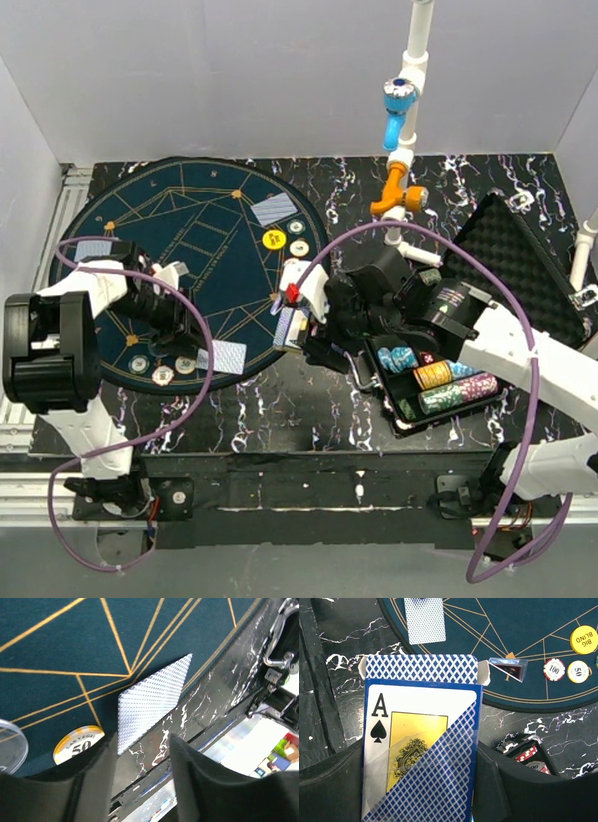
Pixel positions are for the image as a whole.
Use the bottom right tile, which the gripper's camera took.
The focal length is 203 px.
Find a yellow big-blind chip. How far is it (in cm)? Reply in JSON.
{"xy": [583, 639], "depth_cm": 36.0}
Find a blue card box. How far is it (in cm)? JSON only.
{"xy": [421, 751], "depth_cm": 11.0}
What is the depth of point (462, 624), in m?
0.347
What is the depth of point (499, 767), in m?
0.083
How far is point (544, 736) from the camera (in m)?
0.365
